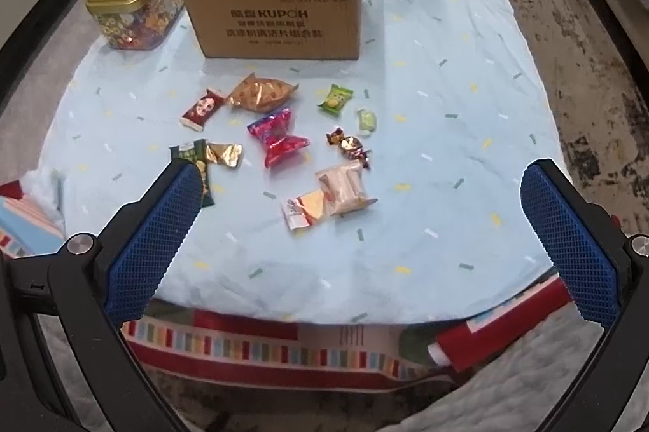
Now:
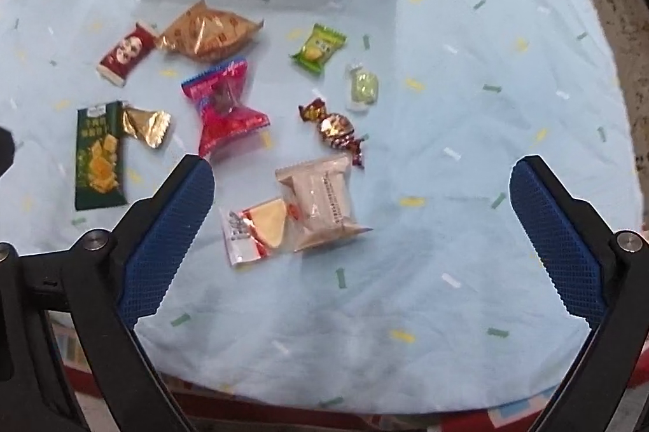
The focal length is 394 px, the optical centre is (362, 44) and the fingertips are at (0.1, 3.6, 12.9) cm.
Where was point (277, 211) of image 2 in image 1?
[318, 196]
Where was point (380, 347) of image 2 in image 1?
[389, 278]
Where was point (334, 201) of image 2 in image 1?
[353, 184]
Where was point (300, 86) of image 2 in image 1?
[326, 123]
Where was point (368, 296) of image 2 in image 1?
[379, 245]
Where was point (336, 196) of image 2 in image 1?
[354, 182]
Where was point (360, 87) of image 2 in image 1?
[364, 121]
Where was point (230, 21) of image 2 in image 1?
[277, 85]
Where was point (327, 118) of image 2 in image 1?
[345, 139]
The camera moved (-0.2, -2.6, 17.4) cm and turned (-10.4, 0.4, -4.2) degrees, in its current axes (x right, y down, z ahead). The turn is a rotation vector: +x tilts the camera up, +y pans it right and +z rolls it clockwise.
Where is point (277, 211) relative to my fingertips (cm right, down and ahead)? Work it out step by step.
Same point in image 1: (318, 196)
Lens distortion: large, but it mostly cancels out here
With the camera's turn undone = (318, 196) rotated by (10.4, -0.4, 4.2) degrees = (310, 115)
Parallax in y = 115 − 211 = -96 px
Pixels from centre = 115 − 44 = 71 px
Depth = (focal length × move down − pixels from centre × move ahead) / parallax = (394 × (-2.6) − 71 × 17.4) / (-96) = (-1024.4 − 1235.4) / (-96) = -2259.8 / (-96) = 23.5 cm
Right of the camera ≈ -5.5 cm
Down from the camera ≈ 10.8 cm
From the fingertips = (right, down, depth) − fingertips = (-5.5, 10.8, 23.5) − (0.1, 3.6, 12.9) = (-5.6, 7.2, 10.6) cm
Between the fingers? no
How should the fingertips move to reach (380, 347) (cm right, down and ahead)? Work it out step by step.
Same point in image 1: (389, 278)
Lens distortion: too large to triangulate
Depth by eye ≈ 19.1 cm
Right of the camera ≈ 1.2 cm
Down from the camera ≈ 18.8 cm
From the fingertips = (right, down, depth) − fingertips = (1.2, 18.8, 19.1) − (0.1, 3.6, 12.9) = (1.1, 15.2, 6.2) cm
Between the fingers? no
